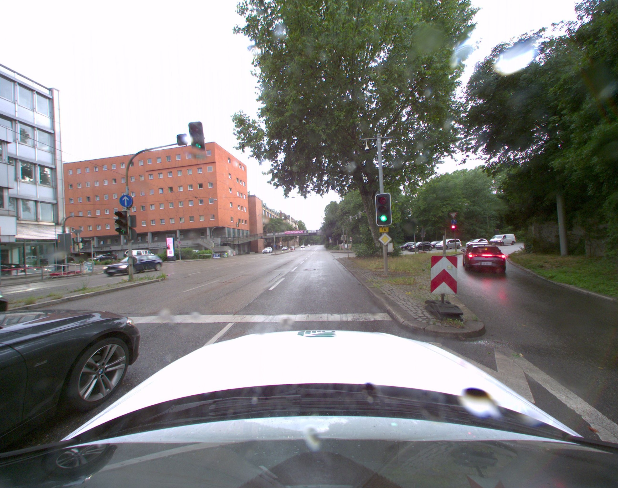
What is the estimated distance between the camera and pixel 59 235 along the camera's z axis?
18.9m

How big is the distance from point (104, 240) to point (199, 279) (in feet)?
249

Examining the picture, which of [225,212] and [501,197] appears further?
[225,212]

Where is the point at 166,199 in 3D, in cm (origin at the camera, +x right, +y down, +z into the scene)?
(-3723, -1092, 5874)

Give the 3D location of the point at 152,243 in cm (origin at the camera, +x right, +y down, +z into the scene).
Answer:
(-4108, 14, 5909)

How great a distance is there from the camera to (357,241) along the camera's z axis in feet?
190

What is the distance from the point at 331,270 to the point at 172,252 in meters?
38.5

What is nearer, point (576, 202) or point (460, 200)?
point (576, 202)

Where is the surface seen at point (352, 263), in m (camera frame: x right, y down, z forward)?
(2.68, 1.42, 15.72)

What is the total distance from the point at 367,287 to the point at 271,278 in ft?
16.8

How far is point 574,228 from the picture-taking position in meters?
16.5

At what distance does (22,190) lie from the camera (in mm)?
21017

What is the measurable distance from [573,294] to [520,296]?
2.00 meters

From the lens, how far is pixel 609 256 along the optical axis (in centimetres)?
987

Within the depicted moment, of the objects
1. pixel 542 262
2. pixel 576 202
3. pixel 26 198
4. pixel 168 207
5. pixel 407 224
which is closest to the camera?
pixel 542 262

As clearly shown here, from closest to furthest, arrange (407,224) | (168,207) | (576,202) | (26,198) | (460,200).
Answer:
(576,202)
(26,198)
(460,200)
(168,207)
(407,224)

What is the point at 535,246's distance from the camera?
60.7ft

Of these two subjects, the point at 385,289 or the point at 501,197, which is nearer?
the point at 385,289

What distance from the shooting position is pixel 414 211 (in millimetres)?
59335

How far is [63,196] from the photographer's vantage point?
78.1 ft

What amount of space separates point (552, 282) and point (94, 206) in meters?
87.3

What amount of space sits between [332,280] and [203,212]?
2178 inches

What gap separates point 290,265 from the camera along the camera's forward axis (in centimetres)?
1809
